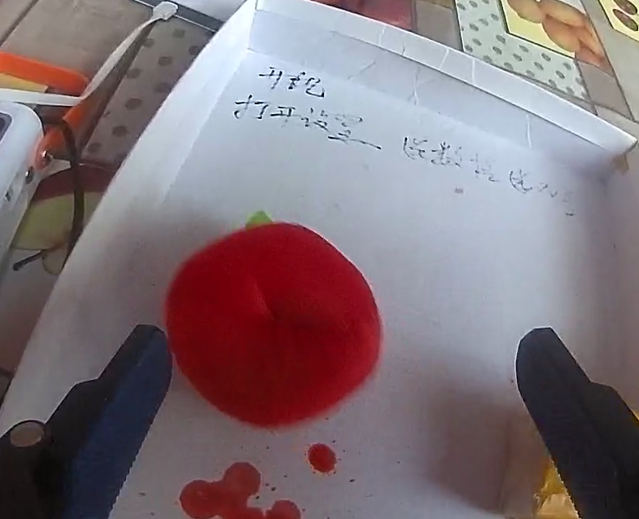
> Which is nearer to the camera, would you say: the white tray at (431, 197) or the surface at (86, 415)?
surface at (86, 415)
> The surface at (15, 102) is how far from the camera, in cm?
17.8
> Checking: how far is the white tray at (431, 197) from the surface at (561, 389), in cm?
16.9
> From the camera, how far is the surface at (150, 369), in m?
0.104
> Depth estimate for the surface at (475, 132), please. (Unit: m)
0.278
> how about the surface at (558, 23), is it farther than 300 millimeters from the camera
yep
